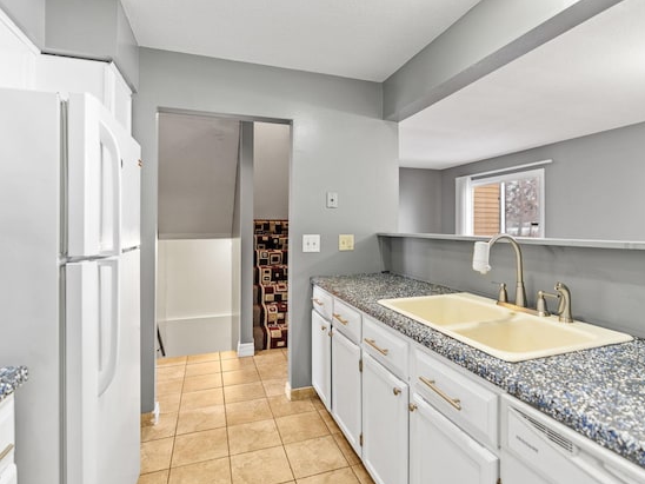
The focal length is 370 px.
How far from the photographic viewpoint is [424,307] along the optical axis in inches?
70.3

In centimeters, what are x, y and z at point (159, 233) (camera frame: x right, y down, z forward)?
(-182, -9, 421)

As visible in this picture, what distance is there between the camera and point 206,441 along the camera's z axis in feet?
6.90

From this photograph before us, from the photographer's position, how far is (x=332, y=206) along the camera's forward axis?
2.55 metres

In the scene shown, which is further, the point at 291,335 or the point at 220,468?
the point at 291,335

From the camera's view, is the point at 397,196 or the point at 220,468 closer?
the point at 220,468

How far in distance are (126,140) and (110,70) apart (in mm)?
675

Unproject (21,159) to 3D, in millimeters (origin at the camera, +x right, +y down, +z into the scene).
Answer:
(-780, -214, 992)

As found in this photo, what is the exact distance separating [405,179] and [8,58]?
5214 millimetres

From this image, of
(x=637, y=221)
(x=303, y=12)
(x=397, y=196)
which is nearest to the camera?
(x=303, y=12)

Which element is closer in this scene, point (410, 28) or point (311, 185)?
point (410, 28)

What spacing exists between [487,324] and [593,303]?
14.5 inches

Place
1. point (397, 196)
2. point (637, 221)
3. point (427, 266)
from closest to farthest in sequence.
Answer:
point (427, 266)
point (397, 196)
point (637, 221)

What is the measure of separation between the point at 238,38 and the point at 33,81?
1.01 m

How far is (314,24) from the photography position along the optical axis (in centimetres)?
194

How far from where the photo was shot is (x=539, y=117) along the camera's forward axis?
3291 mm

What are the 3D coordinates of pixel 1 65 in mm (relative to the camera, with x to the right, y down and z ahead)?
(-1233, -681, 1472)

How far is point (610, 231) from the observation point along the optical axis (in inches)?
143

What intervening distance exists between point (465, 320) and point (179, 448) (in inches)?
65.4

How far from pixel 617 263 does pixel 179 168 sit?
3.60 metres

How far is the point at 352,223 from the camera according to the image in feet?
8.54

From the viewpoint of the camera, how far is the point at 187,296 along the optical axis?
14.3ft

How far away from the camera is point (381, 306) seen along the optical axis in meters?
1.60
